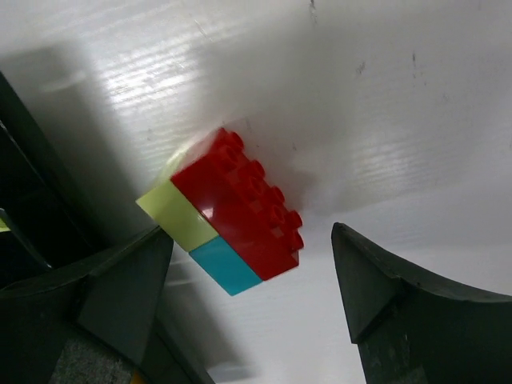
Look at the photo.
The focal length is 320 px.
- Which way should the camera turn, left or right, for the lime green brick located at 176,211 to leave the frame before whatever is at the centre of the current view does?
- right
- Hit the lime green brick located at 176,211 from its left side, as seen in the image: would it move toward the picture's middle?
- yes
